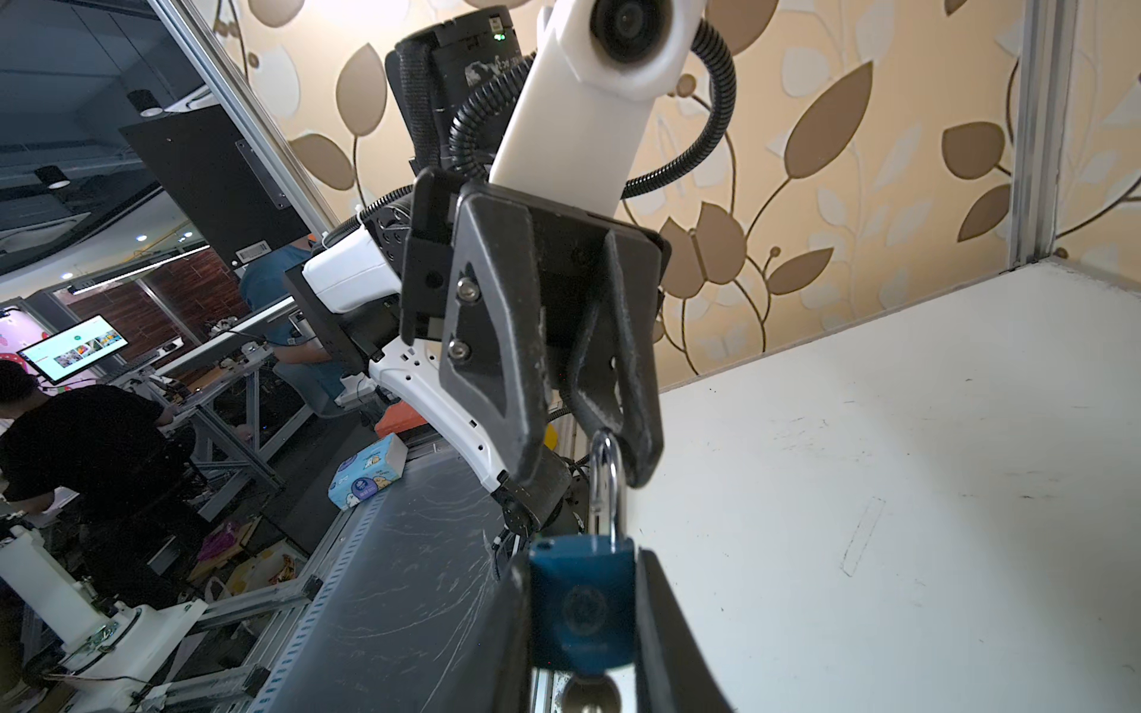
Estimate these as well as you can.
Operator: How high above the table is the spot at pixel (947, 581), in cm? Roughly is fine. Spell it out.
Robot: Zero centimetres
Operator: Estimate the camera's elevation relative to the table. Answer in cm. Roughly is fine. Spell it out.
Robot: Forty-three centimetres
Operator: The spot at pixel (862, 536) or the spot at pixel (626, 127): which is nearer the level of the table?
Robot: The spot at pixel (862, 536)
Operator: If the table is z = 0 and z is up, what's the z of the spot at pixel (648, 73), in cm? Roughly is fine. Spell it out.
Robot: Forty-three centimetres
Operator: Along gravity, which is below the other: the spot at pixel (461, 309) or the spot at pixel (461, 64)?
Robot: The spot at pixel (461, 309)
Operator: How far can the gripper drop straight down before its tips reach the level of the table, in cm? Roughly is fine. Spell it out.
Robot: Thirty-five centimetres
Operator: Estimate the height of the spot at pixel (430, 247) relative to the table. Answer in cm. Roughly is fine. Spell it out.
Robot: Forty-one centimetres
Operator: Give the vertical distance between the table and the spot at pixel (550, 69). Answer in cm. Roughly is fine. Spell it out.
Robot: Forty-four centimetres
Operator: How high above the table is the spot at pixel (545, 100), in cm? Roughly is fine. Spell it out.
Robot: Forty-four centimetres
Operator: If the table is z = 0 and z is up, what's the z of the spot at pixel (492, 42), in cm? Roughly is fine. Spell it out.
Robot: Forty-seven centimetres
